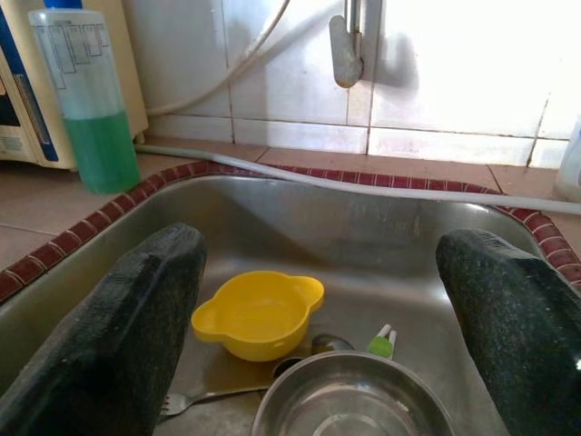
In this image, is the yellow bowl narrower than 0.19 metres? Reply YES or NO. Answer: YES
